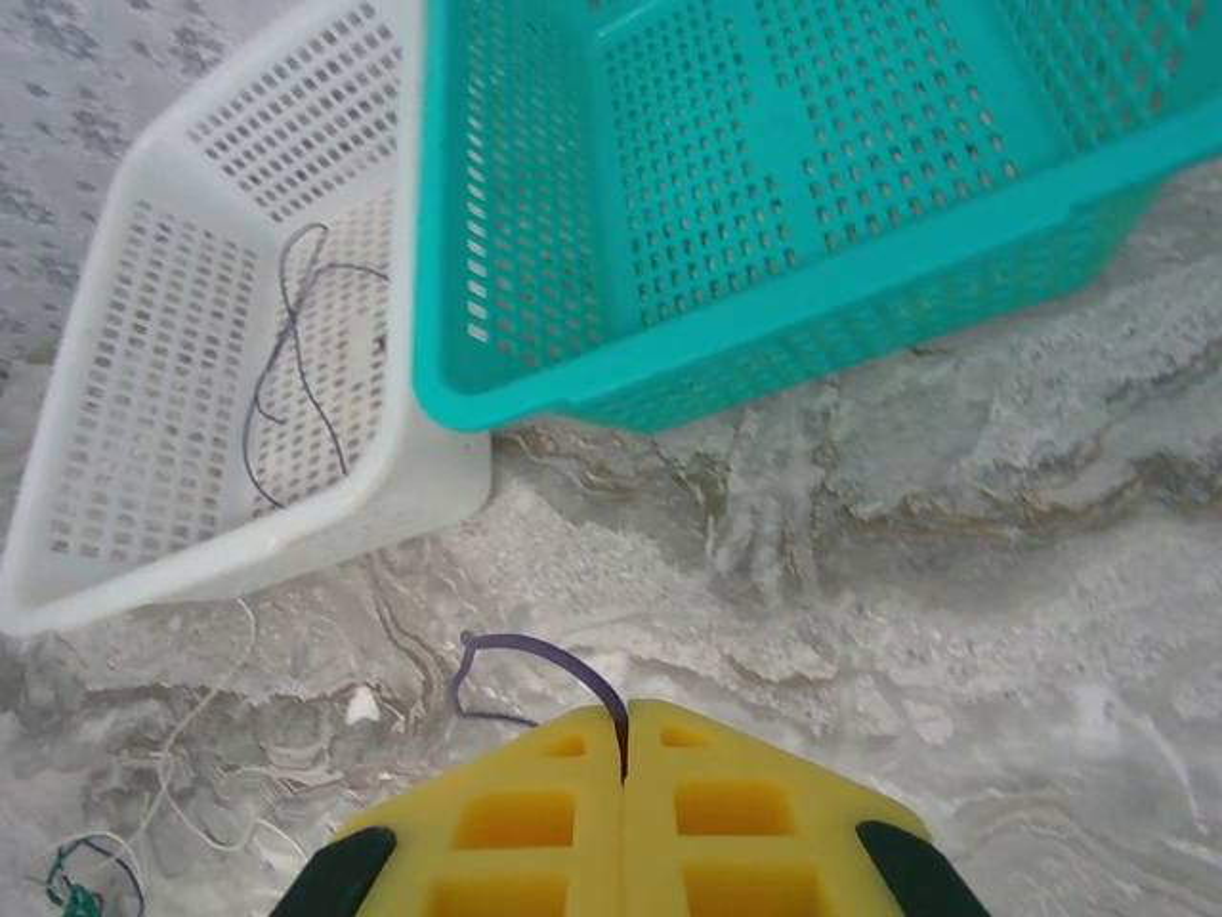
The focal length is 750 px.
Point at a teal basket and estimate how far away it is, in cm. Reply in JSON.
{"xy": [697, 205], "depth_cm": 36.5}
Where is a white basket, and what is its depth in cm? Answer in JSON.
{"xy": [142, 511], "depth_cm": 41.3}
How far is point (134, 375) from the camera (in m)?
0.440
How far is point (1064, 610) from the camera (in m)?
0.233
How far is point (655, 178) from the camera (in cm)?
38.6
